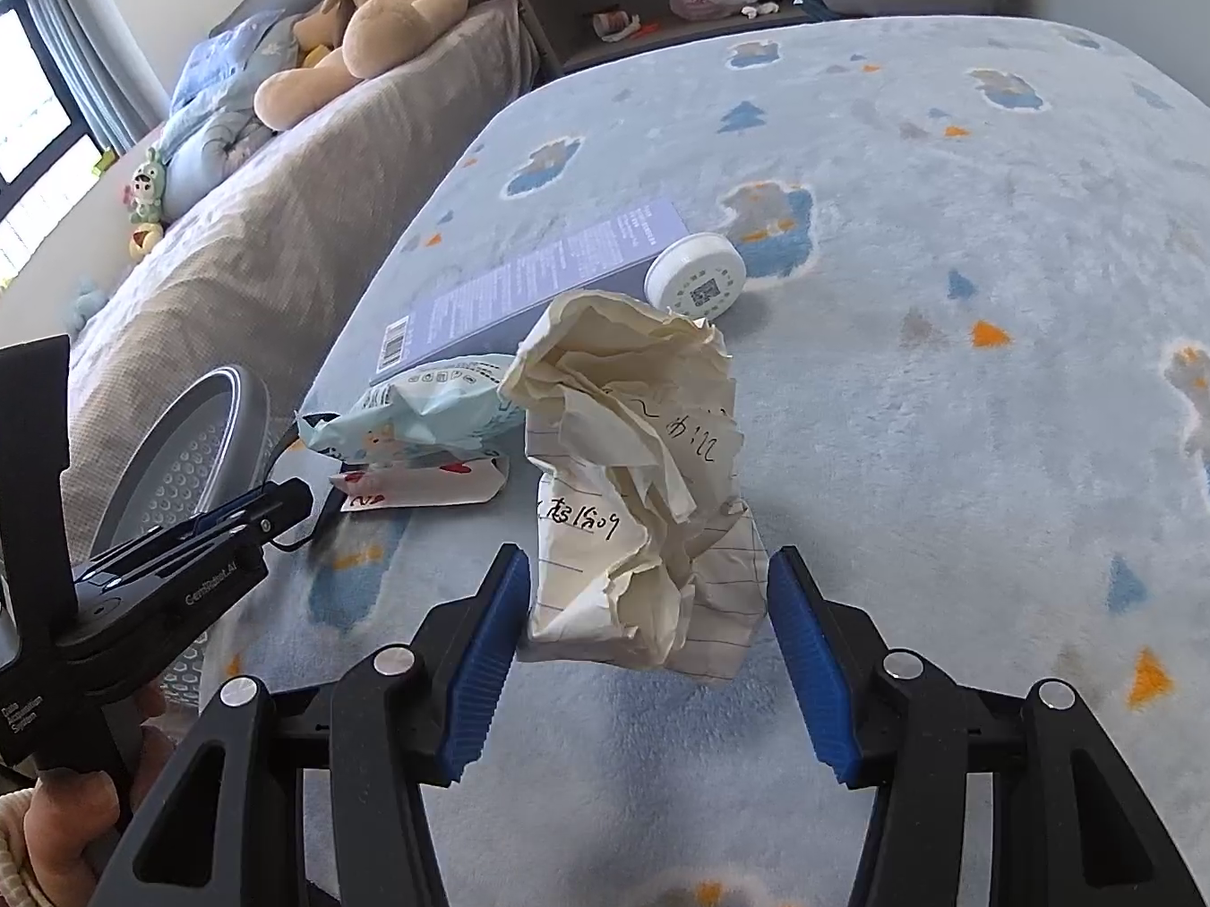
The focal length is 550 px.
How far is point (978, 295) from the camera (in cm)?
18.5
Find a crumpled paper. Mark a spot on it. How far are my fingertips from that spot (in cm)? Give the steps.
Where the fingertips would meet: pixel (654, 571), depth ≈ 12.9 cm
Crumpled paper: pixel (640, 483), depth ≈ 10.1 cm
Ahead = object depth − fingertip depth = 10.1 − 12.9 = -2.8 cm
Right of the fingertips ≈ -0.3 cm
Down from the fingertips ≈ -2.5 cm
Total distance = √(ahead² + right² + down²) = √((-2.8)² + (-0.3)² + (-2.5)²) = 3.8 cm
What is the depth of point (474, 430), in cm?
17.0
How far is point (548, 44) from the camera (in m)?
1.064
